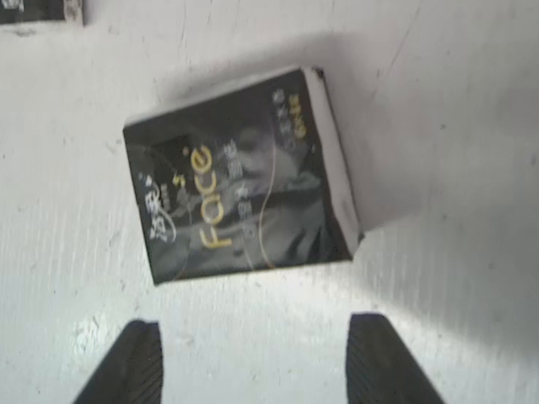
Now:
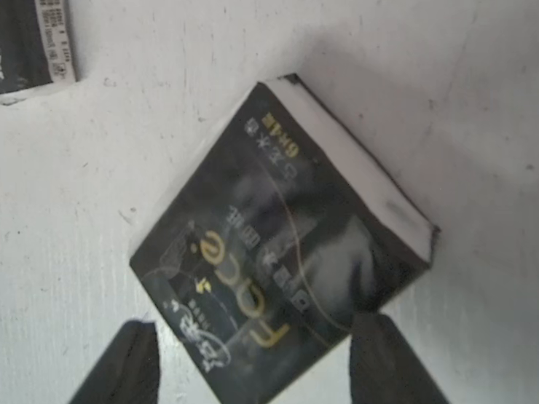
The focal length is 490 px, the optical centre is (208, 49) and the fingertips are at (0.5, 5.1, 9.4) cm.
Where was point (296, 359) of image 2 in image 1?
[225, 264]
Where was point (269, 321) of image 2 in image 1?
[219, 231]
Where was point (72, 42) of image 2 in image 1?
out of view
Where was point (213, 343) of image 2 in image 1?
[166, 222]
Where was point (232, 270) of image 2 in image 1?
[209, 183]
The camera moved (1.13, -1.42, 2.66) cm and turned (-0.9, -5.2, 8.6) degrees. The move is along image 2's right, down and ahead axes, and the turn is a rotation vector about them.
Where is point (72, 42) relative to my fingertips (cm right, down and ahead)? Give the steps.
In image 1: out of view, so can't triangulate
Depth by eye ≈ 15.5 cm
Right of the camera = (x - centre x) * depth / focal length = (72 - 208) * 15.5 / 490 = -4.3 cm
Down from the camera = (y - centre y) * depth / focal length = (42 - 49) * 15.5 / 490 = -0.2 cm
Offset = (right, down, depth) - fingertips = (-4.3, -0.2, 15.5) - (0.5, 5.1, 9.4) = (-4.8, -5.3, 6.1) cm
If I closed now, would that point be between the fingertips? no
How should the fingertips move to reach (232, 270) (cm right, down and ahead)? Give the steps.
In image 1: (209, 183)
Lens distortion: small
With the camera's turn undone = (209, 183) rotated by (0.9, 5.2, -8.6) degrees = (273, 171)
Shift in y = 171 - 270 = -99 px
Pixels from centre = 171 - 49 = 122 px
Depth = (focal length * move down - pixels from centre * move ahead) / shift = (490 * (-1.42) - 122 * 2.66) / (-99) = (-695.8 - 324.52) / (-99) = -1020.32 / (-99) = 10.3 cm
Right of the camera ≈ 0.5 cm
Down from the camera ≈ 4.3 cm
Offset = (right, down, depth) - fingertips = (0.5, 4.3, 10.3) - (0.5, 5.1, 9.4) = (0.0, -0.8, 0.9) cm
If I closed now, would that point be between the fingertips? maybe
